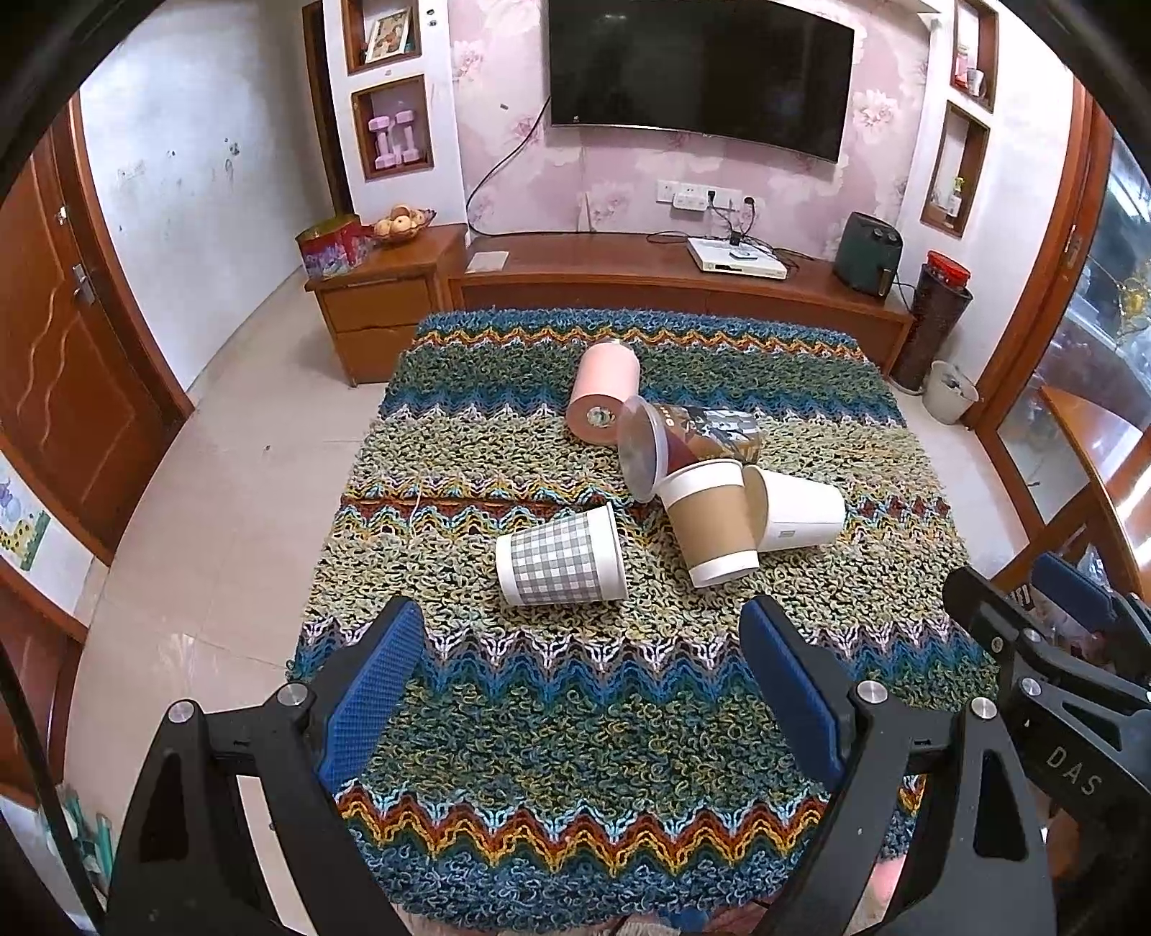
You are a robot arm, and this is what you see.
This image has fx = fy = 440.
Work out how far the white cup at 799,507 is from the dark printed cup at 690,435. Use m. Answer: 0.104 metres
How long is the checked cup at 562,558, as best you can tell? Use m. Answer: 0.085 metres
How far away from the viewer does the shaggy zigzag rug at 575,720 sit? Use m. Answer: 0.274 metres
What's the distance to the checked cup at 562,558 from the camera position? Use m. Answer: 0.284 metres
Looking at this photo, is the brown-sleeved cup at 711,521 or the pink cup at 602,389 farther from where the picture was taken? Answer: The pink cup
